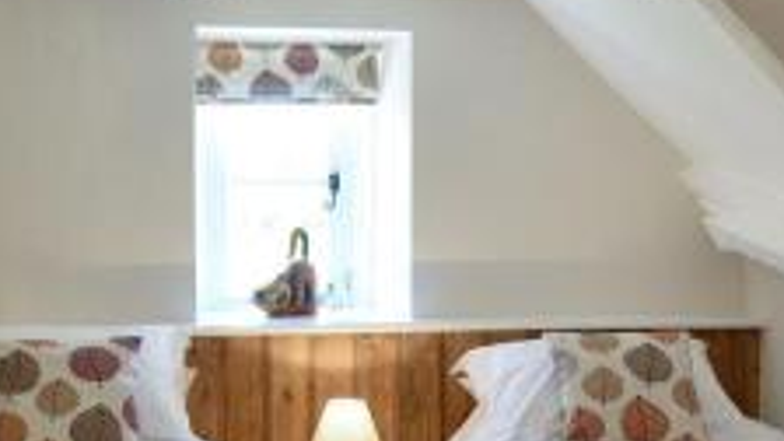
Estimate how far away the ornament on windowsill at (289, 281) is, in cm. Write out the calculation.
Edge pixels: (296, 227), (296, 317)
Physical size ≈ 25.3 cm
Apparent size = 317 - 227 = 90 px
Focal length ≈ 2250 px
Distance from the camera = focal length * physical size / apparent size = 2250 * 25.3 / 90 = 632.5 cm
